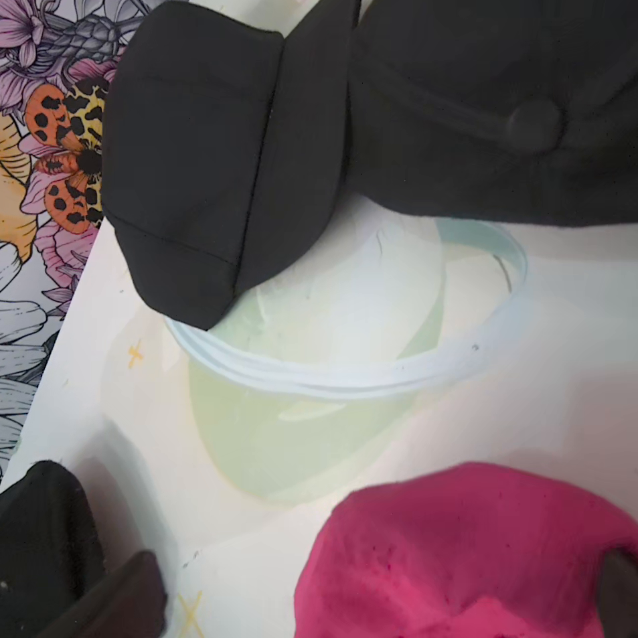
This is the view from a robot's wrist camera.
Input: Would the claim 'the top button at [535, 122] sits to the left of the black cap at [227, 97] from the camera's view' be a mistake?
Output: yes
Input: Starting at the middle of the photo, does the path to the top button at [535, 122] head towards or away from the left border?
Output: away from
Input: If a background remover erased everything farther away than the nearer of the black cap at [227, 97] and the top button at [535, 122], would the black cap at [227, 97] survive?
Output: no
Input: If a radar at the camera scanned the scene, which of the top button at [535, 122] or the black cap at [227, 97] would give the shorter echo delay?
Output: the top button
